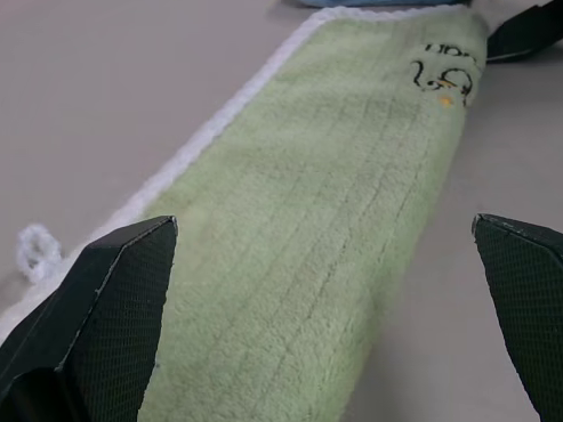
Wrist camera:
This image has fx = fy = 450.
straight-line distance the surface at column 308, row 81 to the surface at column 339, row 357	174 millimetres
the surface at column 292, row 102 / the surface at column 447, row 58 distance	92 millimetres
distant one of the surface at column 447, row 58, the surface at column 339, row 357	the surface at column 447, row 58
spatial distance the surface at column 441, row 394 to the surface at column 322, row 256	57 millimetres
